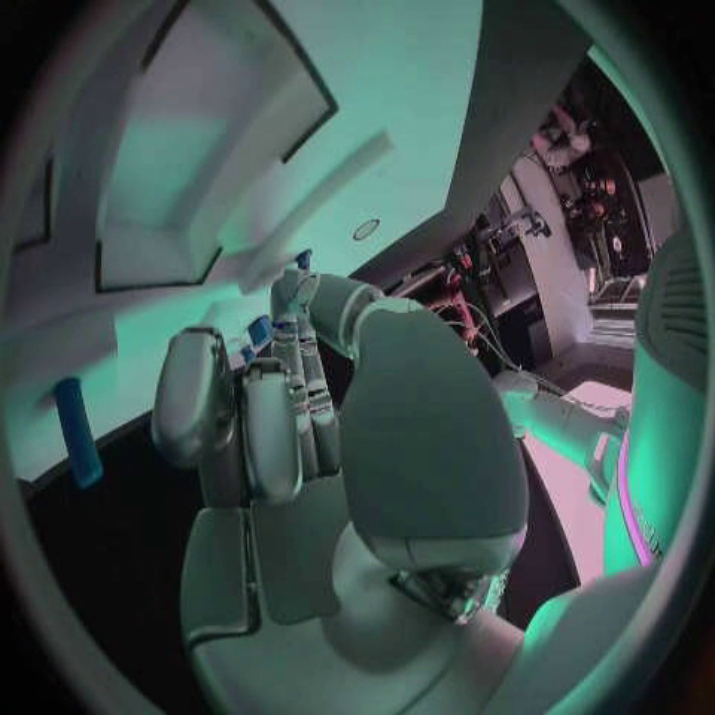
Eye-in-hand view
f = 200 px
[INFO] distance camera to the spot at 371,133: 2.6 in
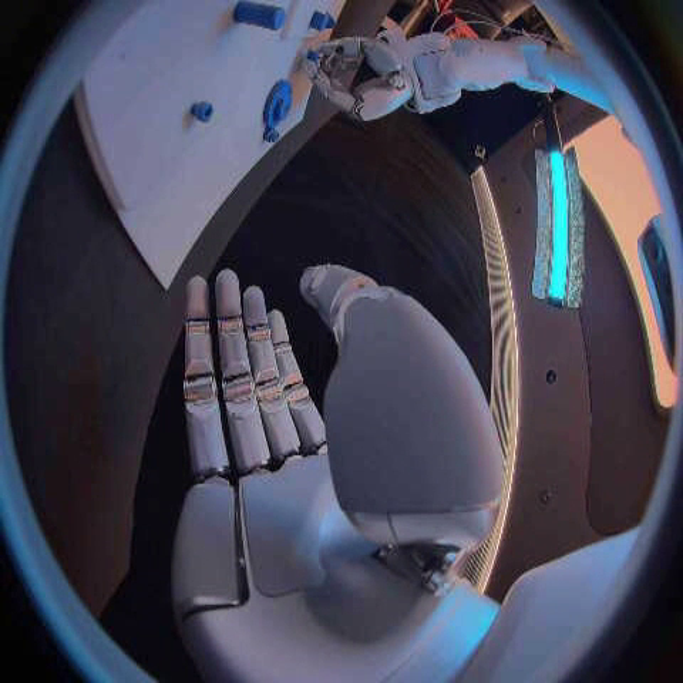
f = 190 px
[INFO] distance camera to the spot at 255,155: 9.1 in
